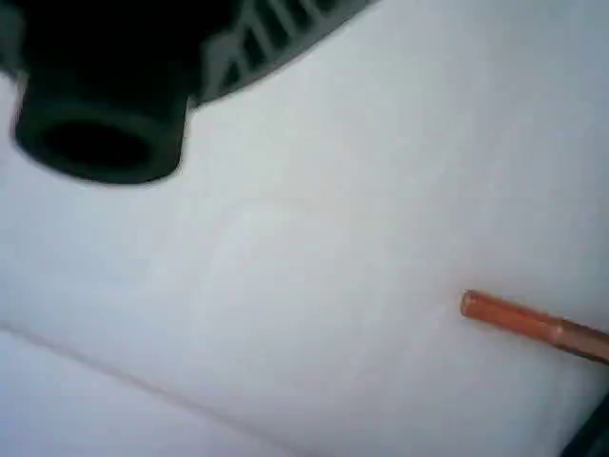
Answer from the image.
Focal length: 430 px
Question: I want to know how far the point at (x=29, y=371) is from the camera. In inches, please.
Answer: 11.1 in

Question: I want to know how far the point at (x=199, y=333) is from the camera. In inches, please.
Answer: 11.5 in

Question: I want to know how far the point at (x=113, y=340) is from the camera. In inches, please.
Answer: 11.4 in

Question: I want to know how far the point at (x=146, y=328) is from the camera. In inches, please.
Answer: 11.5 in

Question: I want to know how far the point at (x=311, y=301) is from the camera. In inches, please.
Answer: 11.8 in

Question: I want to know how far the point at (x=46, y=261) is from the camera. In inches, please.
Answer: 11.4 in

